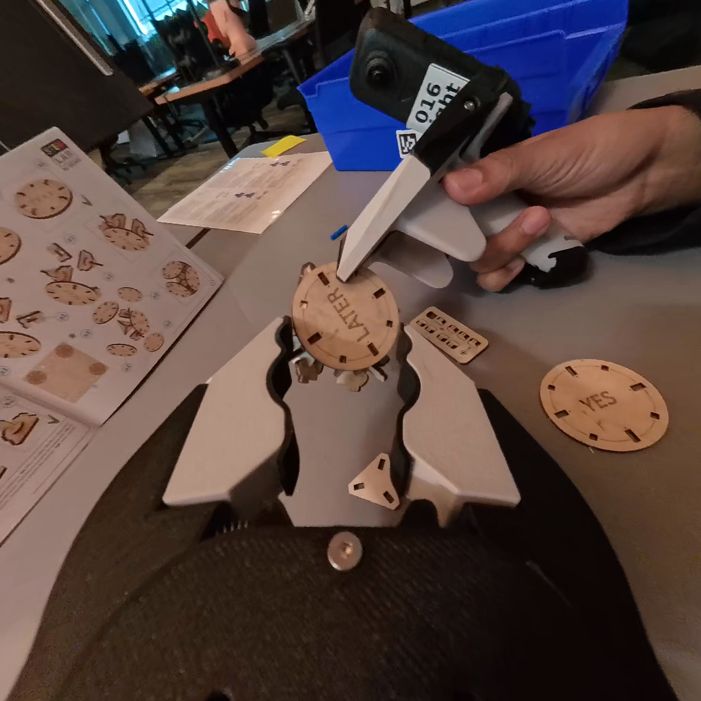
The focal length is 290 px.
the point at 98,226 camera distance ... 0.25 m.
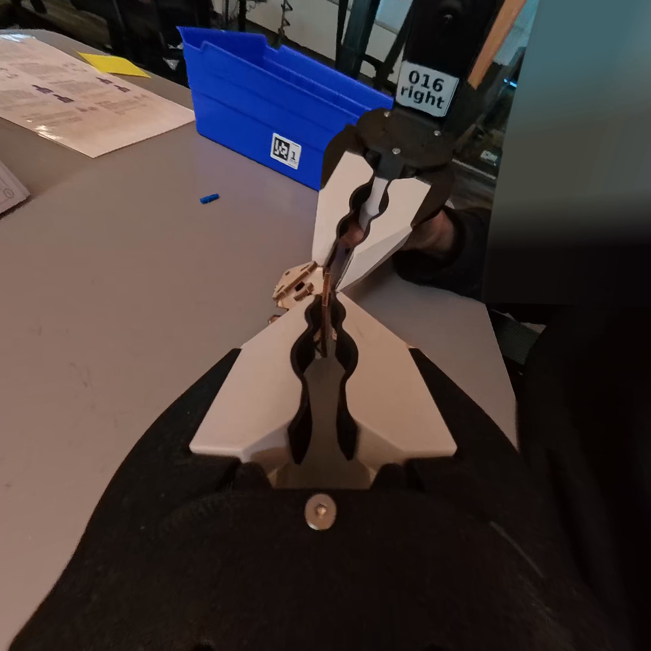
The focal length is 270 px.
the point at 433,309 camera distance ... 0.30 m.
